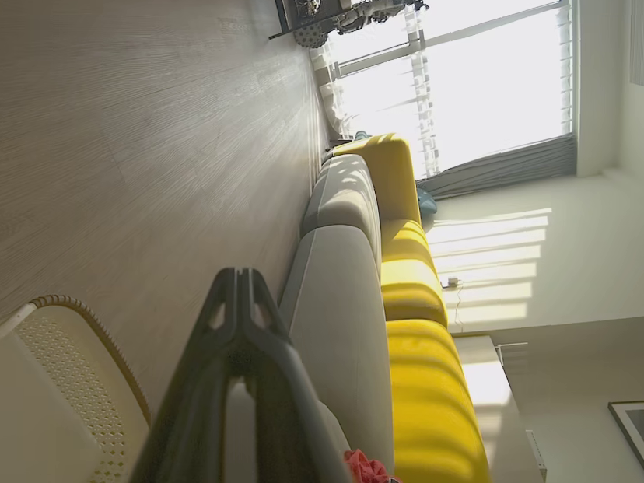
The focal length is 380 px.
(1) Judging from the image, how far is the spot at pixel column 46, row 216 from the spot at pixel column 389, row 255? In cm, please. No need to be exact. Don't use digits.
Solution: Two hundred thirty-one centimetres.
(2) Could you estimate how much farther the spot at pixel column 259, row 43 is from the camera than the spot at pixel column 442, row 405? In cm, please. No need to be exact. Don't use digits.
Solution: Twenty-five centimetres.
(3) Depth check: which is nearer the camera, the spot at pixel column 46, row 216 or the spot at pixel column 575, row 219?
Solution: The spot at pixel column 46, row 216.
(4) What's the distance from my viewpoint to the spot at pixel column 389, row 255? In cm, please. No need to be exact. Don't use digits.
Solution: Two hundred sixty-five centimetres.
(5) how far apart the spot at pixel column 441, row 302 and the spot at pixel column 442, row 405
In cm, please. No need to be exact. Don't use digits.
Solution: Seventy-three centimetres.
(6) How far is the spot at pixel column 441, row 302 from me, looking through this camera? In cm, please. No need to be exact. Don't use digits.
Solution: Two hundred twenty-six centimetres.
